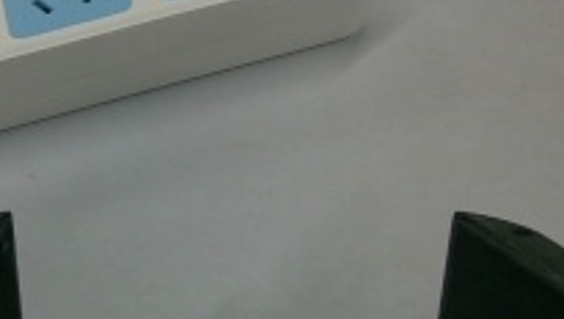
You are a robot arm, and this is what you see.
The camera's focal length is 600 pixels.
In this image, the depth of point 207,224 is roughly 0.162 meters.
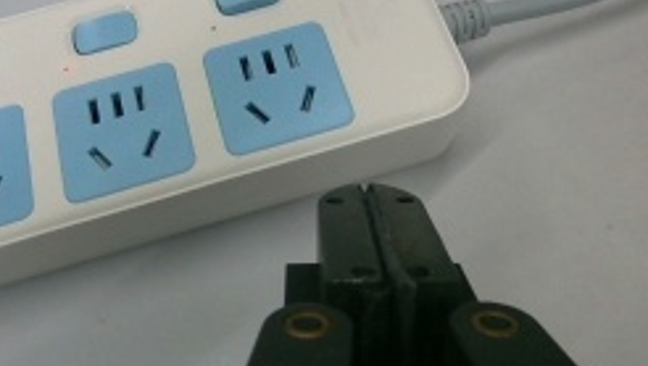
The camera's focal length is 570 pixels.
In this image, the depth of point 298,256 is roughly 0.168 meters.
